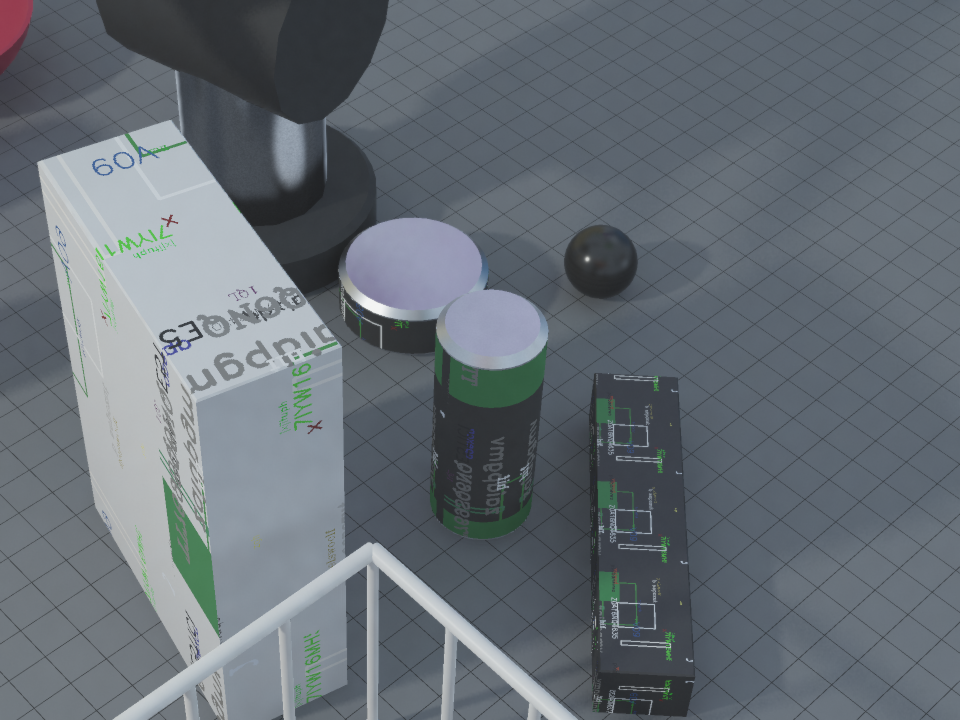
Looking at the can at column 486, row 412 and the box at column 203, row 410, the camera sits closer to the box.
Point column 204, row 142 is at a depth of one hundred one centimetres.
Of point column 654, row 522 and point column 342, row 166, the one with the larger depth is point column 342, row 166.
